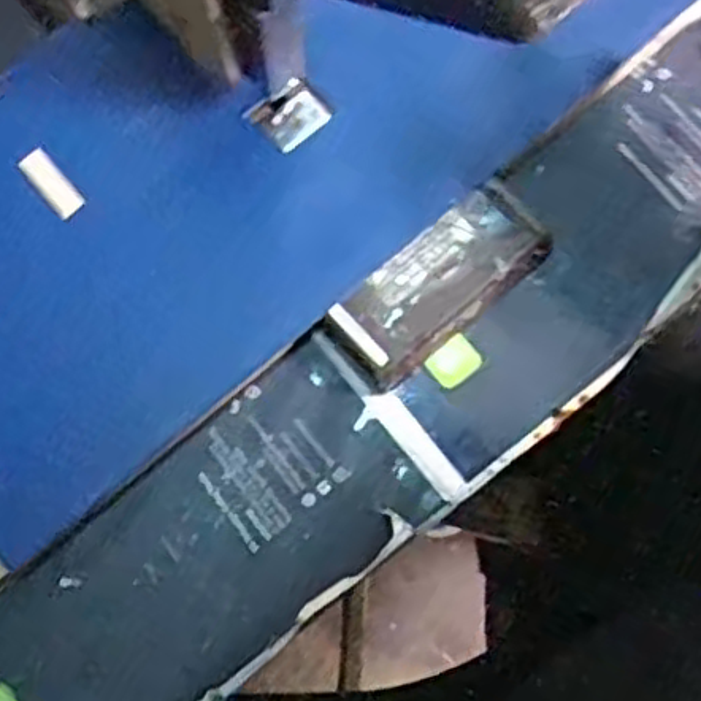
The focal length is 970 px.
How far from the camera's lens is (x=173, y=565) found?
474 mm

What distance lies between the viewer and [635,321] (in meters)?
0.515

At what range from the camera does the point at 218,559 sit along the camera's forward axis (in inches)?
18.73

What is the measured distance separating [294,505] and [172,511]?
6.1 cm

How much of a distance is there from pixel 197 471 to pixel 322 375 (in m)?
0.080

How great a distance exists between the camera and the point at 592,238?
525mm

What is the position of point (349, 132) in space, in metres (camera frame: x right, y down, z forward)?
(-0.001, -0.114, 0.501)

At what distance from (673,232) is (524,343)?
10.2cm

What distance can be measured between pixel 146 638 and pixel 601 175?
0.335 m

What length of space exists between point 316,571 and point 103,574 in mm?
104

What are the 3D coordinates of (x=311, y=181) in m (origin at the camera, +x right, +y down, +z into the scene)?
(-0.021, -0.089, 0.502)

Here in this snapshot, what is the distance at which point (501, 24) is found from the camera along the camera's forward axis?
0.784 ft

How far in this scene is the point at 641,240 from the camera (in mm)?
526

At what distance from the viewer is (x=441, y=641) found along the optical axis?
1.241 meters

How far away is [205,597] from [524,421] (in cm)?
18.0

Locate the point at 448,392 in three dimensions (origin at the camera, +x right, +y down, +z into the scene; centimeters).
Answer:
(4.8, 2.0, 49.8)

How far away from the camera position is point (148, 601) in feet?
1.546

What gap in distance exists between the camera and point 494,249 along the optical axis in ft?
1.600
